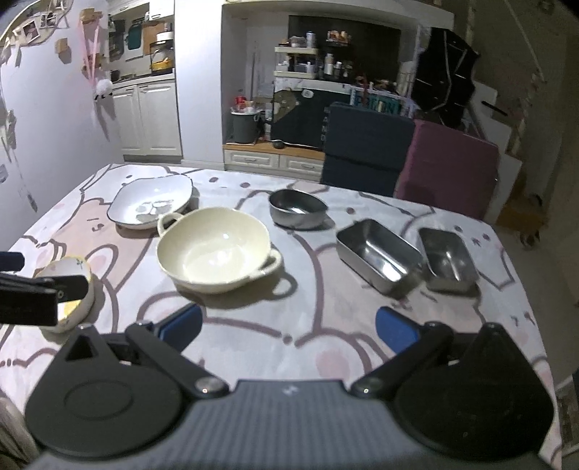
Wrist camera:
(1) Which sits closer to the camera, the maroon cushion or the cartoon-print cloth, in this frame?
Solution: The cartoon-print cloth
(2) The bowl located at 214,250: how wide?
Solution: 165 mm
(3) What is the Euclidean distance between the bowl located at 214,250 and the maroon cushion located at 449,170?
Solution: 1891 mm
